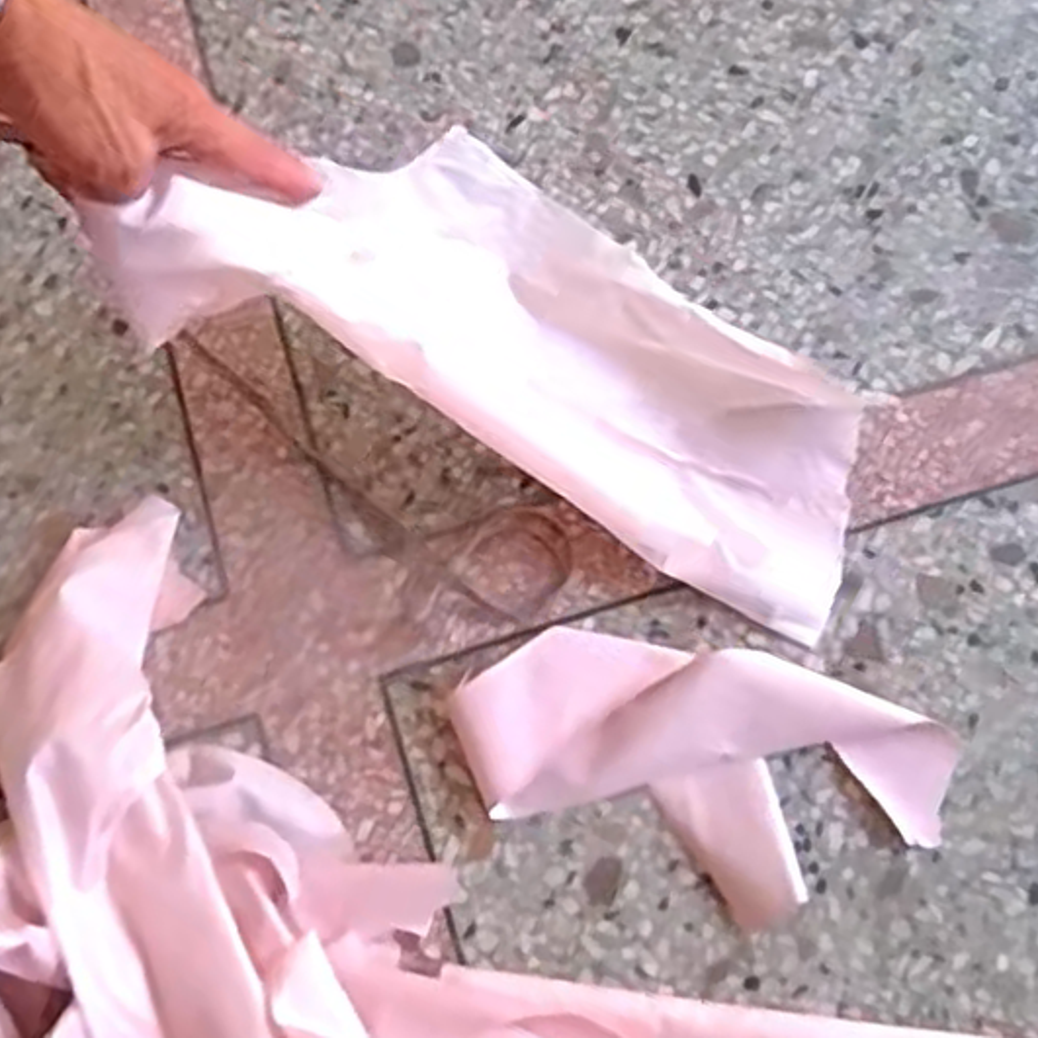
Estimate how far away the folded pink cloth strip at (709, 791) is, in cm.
62.8
